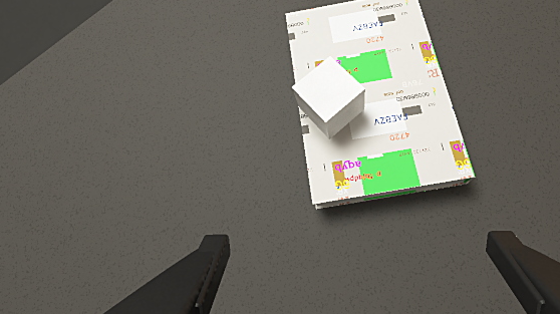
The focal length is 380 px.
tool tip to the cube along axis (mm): 164
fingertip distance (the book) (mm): 201
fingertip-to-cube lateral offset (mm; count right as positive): -5
